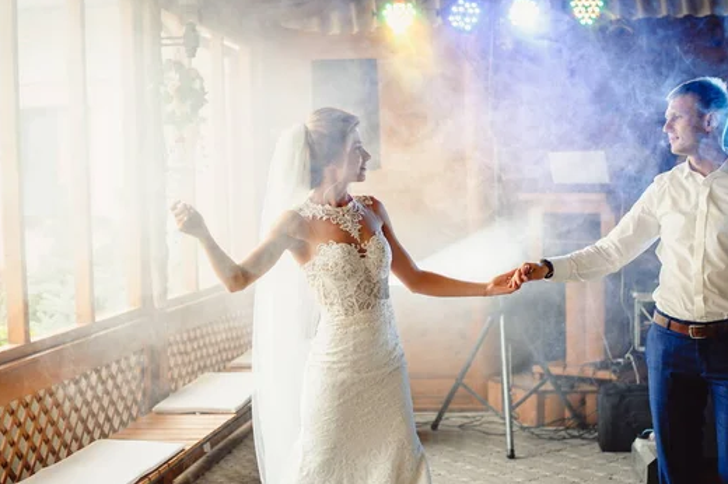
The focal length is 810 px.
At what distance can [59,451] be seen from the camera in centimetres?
439

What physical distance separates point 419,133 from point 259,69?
1.53 m

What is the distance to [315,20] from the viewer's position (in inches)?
266

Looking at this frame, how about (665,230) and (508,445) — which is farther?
(508,445)

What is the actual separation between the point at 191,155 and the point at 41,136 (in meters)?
3.86

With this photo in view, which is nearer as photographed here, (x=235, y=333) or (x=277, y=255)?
(x=277, y=255)

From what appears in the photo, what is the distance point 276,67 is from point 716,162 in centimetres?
475

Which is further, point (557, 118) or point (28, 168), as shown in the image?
point (28, 168)

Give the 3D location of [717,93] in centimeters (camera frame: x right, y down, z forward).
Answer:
(145, -61, 332)

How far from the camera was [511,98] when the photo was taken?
7337 mm

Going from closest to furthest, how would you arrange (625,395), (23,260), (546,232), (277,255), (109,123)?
(277,255) → (23,260) → (625,395) → (546,232) → (109,123)

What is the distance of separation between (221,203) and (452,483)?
9.99ft

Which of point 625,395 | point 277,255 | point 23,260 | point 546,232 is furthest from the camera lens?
point 546,232

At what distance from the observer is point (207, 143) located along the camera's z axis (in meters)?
6.73

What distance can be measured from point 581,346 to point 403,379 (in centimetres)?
377

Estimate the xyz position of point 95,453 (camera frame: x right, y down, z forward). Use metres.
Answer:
(-1.38, 1.09, 4.20)

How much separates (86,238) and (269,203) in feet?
5.11

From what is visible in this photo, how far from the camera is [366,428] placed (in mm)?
3192

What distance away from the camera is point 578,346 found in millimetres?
6713

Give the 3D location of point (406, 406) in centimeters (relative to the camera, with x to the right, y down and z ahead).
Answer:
(17, 66, 328)

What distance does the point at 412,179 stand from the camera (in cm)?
727

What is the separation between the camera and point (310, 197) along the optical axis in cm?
347

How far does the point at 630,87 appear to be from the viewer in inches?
295
